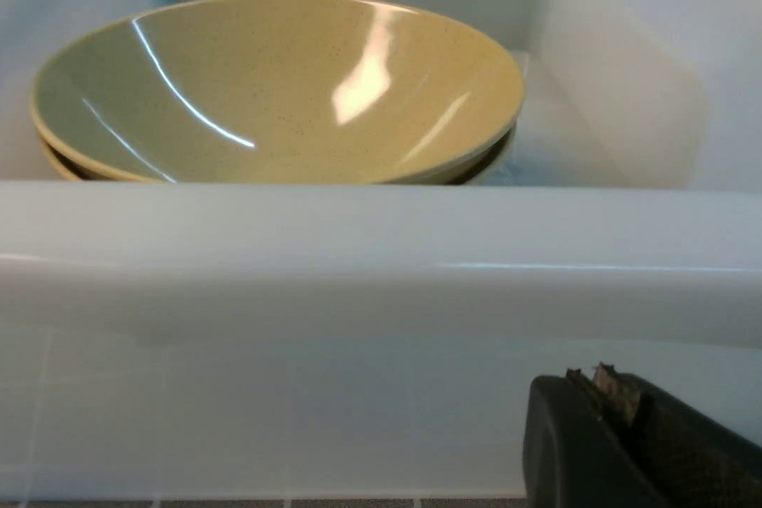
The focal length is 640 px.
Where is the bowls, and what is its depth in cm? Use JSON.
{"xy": [279, 91], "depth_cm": 38.0}
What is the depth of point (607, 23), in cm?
46.2
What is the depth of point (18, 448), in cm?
19.7
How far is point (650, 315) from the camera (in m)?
0.138
